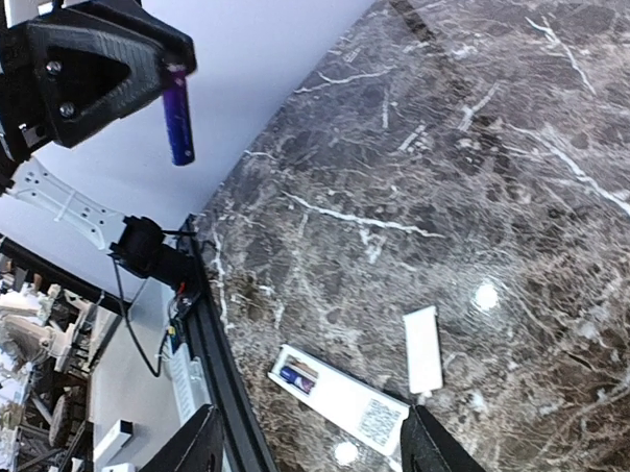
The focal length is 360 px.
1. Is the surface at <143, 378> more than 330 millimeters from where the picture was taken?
yep
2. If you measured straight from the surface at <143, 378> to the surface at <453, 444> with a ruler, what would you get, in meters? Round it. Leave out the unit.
0.61
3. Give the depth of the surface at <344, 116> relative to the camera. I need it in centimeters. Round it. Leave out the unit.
49
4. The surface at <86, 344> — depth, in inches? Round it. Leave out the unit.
43
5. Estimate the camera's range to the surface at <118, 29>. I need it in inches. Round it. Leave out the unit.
4
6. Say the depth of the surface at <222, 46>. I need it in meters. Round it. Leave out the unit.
0.65
